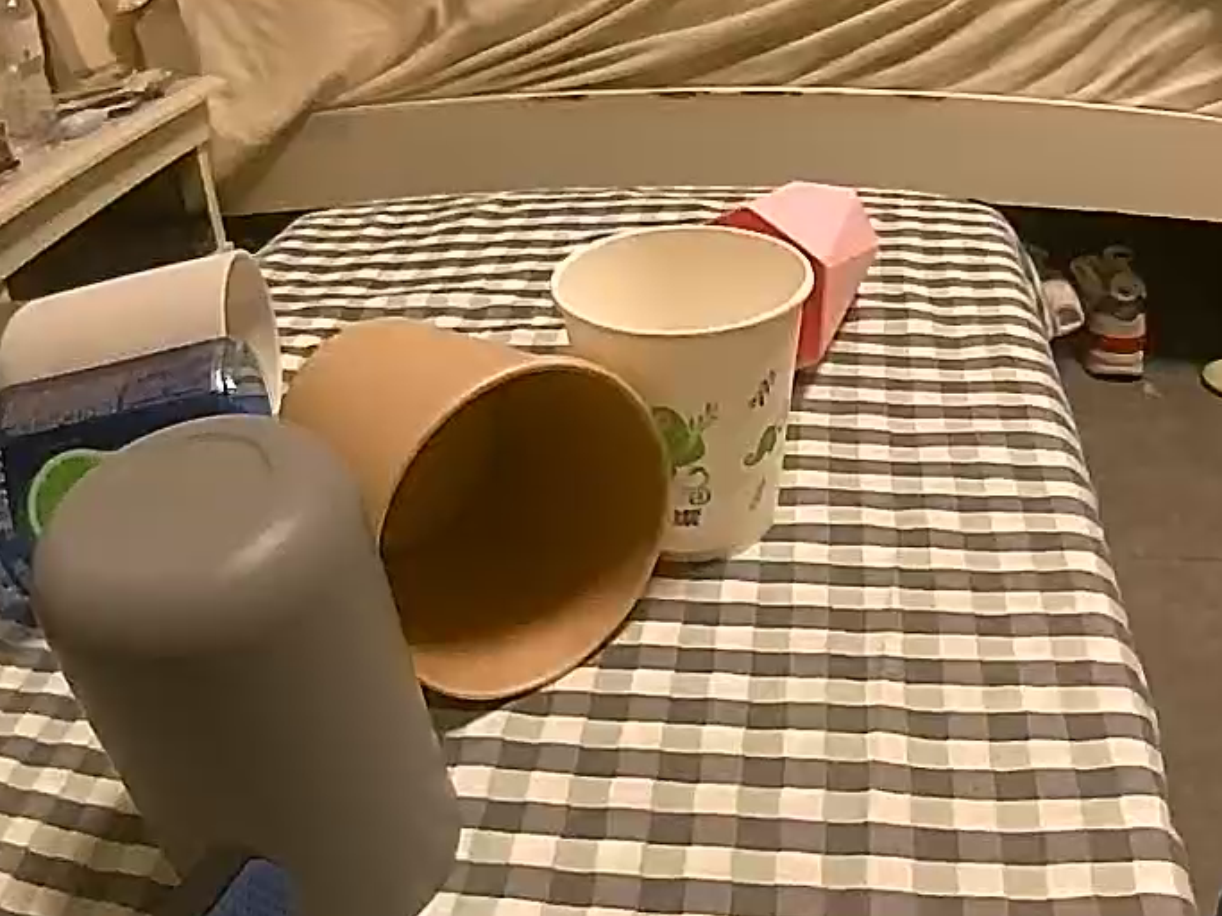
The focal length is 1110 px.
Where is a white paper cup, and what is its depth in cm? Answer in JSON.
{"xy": [695, 353], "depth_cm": 27.3}
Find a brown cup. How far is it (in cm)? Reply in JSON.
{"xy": [507, 474], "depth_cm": 32.7}
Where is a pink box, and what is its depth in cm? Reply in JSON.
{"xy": [814, 215], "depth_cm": 40.7}
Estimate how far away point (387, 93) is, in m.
1.272
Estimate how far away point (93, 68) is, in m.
1.238
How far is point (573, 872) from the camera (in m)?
0.237
